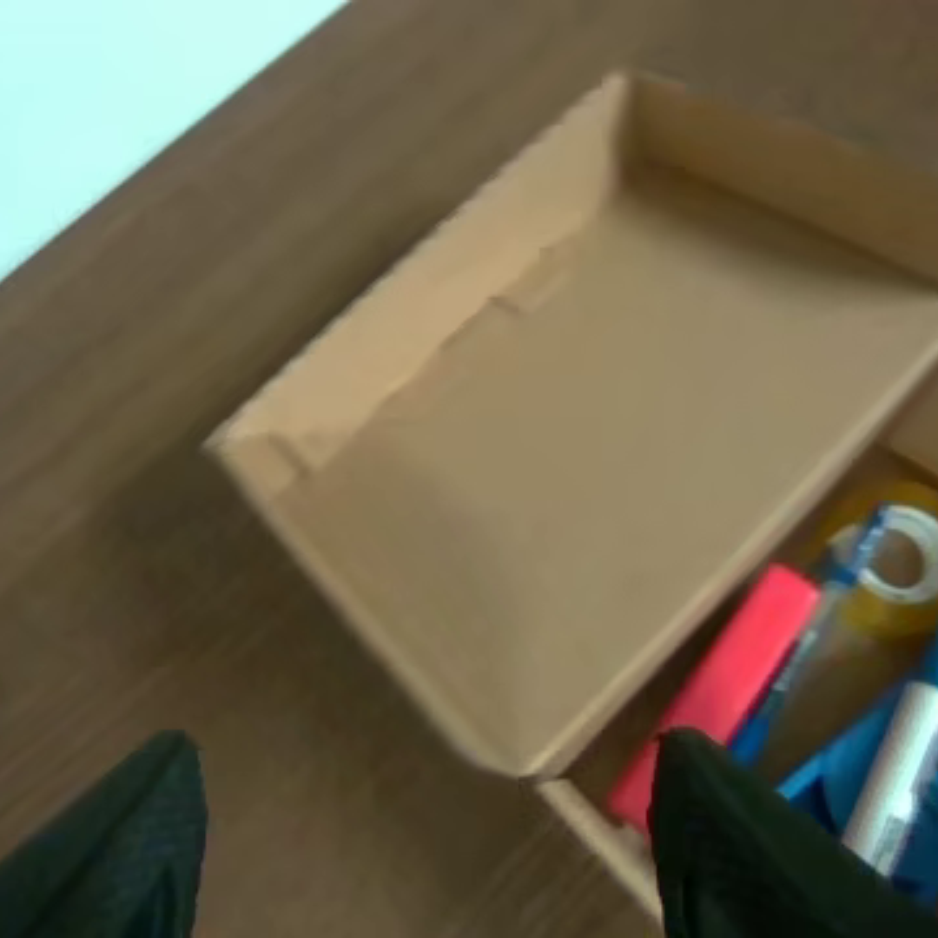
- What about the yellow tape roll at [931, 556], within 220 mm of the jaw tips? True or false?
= false
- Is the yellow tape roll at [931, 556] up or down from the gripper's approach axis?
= down
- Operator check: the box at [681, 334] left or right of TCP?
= right
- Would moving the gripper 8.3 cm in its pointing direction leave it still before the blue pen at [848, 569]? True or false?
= true
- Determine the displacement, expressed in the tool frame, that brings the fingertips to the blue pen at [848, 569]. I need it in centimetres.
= right: 14.8, then down: 9.2, then forward: 18.6
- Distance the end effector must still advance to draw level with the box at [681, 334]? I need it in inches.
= 7.9
